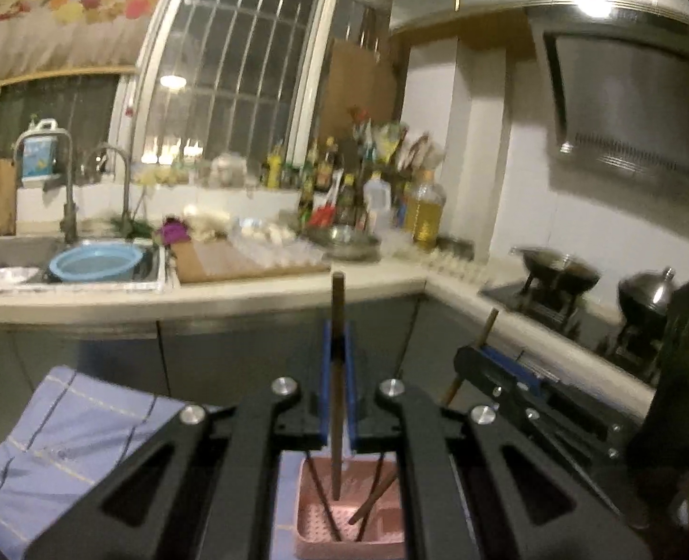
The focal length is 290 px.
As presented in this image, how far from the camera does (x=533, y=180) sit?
1027 mm

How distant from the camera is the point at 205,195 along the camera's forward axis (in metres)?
0.92

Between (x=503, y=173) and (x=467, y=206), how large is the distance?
0.779 feet

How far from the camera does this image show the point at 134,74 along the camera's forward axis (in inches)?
25.32

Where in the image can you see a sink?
[8, 251]

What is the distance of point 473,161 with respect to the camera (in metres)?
1.16

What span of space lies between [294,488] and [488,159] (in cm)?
132.4

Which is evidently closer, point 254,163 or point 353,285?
point 353,285

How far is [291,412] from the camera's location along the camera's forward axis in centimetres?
7.3

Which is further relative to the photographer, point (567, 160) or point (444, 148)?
point (444, 148)

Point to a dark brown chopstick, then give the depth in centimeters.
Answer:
(338, 341), 11.1 centimeters

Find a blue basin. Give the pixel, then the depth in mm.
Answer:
(95,260), 531 mm

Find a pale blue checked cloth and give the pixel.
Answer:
[70, 441]

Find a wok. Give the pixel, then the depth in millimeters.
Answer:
(558, 270), 677 millimeters

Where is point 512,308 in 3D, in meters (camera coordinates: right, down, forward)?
(0.476, 0.087, 0.735)

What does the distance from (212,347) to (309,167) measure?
34.08 inches

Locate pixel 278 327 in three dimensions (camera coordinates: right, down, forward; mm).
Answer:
(-151, 111, 654)

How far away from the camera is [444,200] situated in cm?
103.9

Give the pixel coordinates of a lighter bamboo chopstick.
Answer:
(487, 327)

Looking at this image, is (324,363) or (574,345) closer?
(324,363)

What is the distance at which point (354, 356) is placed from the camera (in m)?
0.10

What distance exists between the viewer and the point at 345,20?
111.4 centimetres

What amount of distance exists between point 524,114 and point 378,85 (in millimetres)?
739
